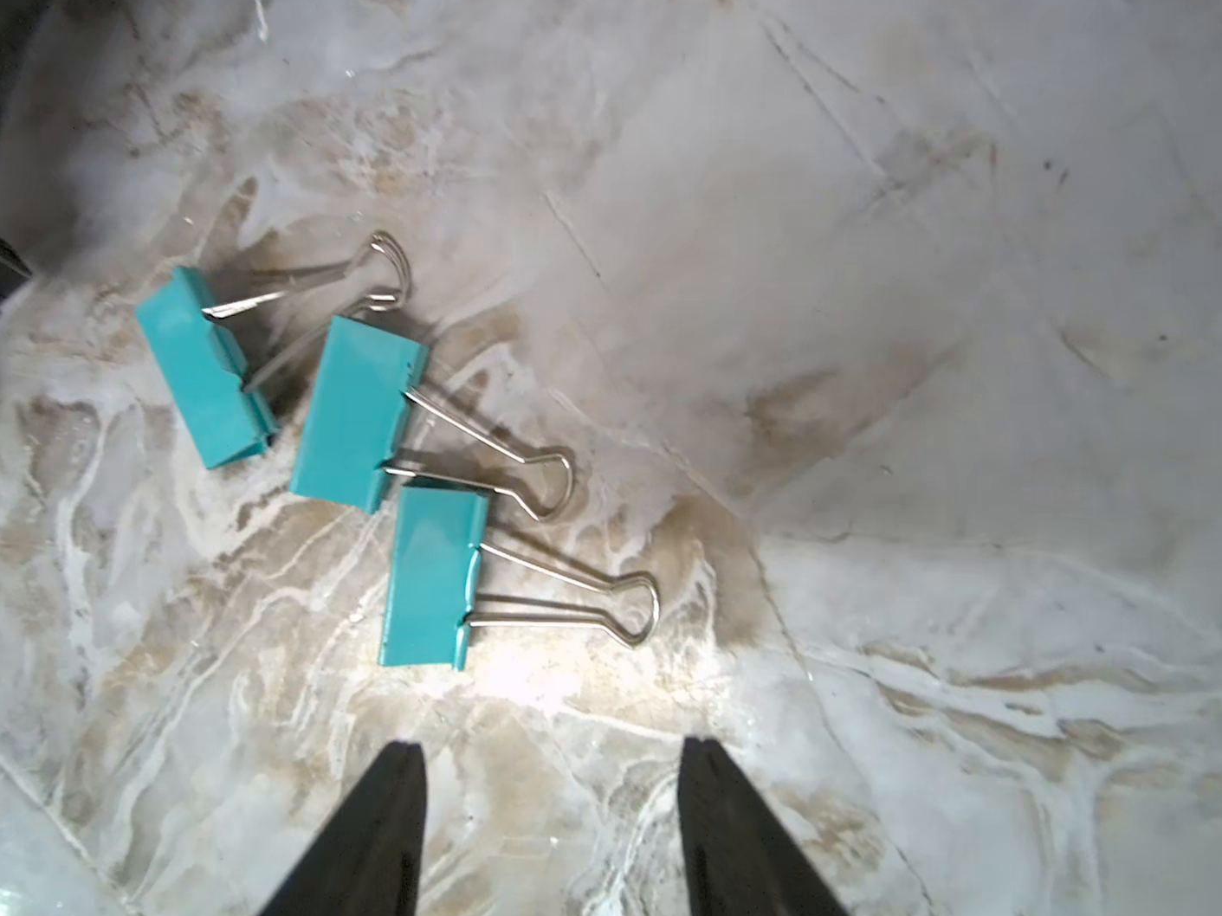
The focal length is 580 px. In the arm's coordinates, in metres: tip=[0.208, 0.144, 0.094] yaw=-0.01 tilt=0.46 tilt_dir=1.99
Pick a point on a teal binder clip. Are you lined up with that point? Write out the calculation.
Teal binder clip: pixel (436, 605)
Going straight down, the gripper lands at: (613, 606)
Gap right in the image ~ -0.049 m
Gap up in the image ~ 0.001 m
Image right, in the arm's axes = (cos(yaw), sin(yaw)) = (cos(-0.01), sin(-0.01)) = (1.000, -0.010)
Image up, in the arm's axes = (-sin(yaw), cos(yaw)) = (0.010, 1.000)
Move = gap right * image right + gap up * image up = -0.049 * (1.000, -0.010) + 0.001 * (0.010, 1.000) = (-0.049, 0.001) m
Goal = tip + move = (0.208, 0.144) + (-0.049, 0.001) = (0.159, 0.145) m
Length of the move = sqrt((-0.049)**2 + 0.001**2) = 0.049 m
Lined up (within 0.02 m)? 0.049 >= 0.02, so no
